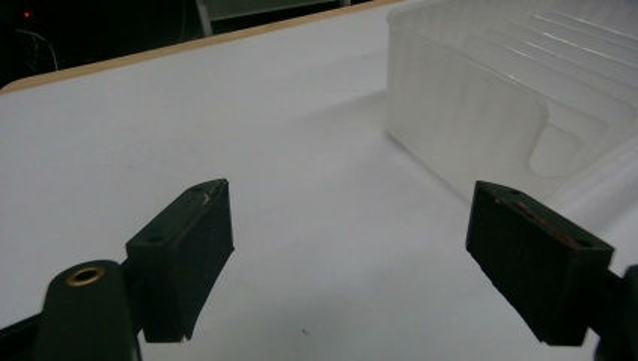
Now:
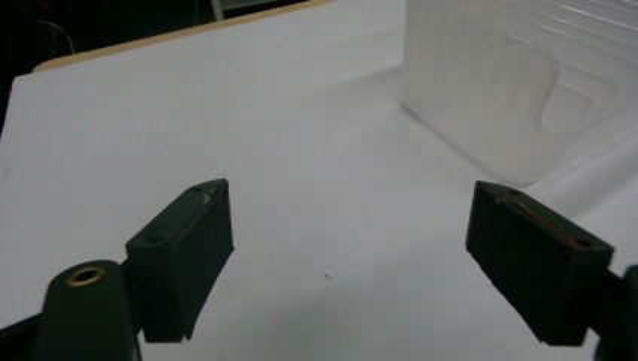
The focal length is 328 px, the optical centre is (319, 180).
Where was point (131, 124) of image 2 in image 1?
[101, 152]
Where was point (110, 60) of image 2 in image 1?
[83, 81]
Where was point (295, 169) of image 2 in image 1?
[274, 204]
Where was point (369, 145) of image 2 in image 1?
[352, 177]
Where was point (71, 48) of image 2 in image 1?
[54, 61]
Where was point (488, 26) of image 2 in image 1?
[474, 62]
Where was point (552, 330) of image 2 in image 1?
on the gripper
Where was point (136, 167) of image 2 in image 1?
[102, 202]
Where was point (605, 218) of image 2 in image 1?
hidden
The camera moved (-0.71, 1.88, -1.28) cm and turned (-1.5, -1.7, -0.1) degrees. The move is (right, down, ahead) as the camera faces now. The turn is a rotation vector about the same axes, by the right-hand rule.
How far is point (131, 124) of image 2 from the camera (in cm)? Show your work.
Match in image 1: (101, 152)
Lens distortion: small
Without the rotation = (101, 152) rotated by (1.5, 1.7, 0.1) degrees = (114, 144)
Disparity in y = 144 - 124 = 20 px
Pixels from centre = 144 - 180 = -36 px
Depth = (focal length * move down - pixels from centre * move ahead) / disparity = (328 * 1.88 - (-36) * (-1.28)) / 20 = (616.64 - 46.08) / 20 = 570.56 / 20 = 28.5 cm
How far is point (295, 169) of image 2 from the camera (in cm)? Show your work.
Match in image 1: (274, 204)
Lens distortion: small
Without the rotation = (274, 204) rotated by (1.5, 1.7, 0.1) degrees = (284, 195)
Disparity in y = 195 - 169 = 26 px
Pixels from centre = 195 - 180 = 15 px
Depth = (focal length * move down - pixels from centre * move ahead) / disparity = (328 * 1.88 - 15 * (-1.28)) / 26 = (616.64 - (-19.2)) / 26 = 635.84 / 26 = 24.5 cm
